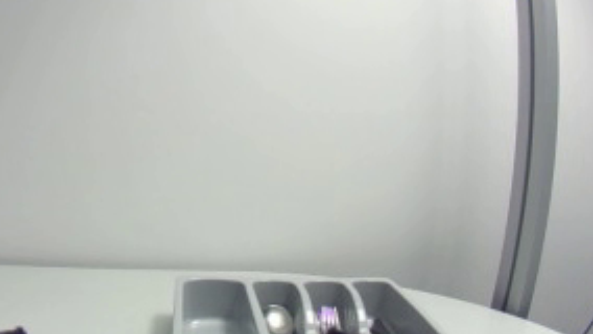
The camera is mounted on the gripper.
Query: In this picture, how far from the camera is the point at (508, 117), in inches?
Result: 36.7 in
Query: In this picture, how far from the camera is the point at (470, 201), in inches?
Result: 36.4 in
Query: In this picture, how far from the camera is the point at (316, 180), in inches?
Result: 32.8 in
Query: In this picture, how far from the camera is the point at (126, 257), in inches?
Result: 29.8 in
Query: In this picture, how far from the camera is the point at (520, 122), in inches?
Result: 27.4 in
